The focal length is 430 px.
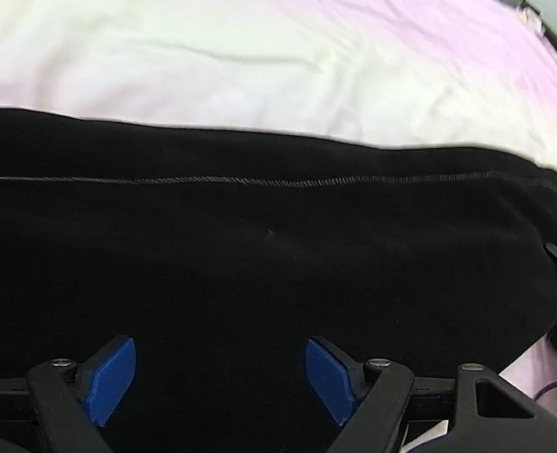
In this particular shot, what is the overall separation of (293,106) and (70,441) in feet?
1.02

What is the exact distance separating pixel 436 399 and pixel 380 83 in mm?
361

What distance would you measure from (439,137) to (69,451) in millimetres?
391

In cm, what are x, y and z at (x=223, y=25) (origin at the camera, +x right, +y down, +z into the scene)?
(-4.7, -18.9, 36.7)

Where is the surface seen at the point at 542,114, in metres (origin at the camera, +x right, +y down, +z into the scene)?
(0.388, -0.165, 0.518)

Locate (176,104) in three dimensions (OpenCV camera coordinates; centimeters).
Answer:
(-7.2, -9.0, 29.4)

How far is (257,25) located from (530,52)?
1.844 ft

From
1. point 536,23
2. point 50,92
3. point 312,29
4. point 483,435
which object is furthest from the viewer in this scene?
point 536,23

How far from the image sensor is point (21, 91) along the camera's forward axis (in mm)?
247

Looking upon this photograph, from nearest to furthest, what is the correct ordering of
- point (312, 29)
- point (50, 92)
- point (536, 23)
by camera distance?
point (50, 92) < point (312, 29) < point (536, 23)

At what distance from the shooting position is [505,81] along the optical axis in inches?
20.44

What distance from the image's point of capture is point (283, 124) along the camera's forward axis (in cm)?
32.2

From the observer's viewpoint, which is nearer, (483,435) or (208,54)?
(483,435)

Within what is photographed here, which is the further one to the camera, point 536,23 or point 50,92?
point 536,23

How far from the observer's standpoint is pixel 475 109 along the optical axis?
43.9cm

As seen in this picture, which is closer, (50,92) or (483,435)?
(483,435)

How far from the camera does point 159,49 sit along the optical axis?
320mm

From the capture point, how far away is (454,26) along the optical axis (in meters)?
0.55

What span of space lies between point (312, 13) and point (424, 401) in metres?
0.45

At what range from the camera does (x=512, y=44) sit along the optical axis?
614mm

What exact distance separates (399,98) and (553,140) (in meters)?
0.28

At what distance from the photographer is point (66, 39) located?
0.29 meters

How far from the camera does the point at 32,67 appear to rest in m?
0.26
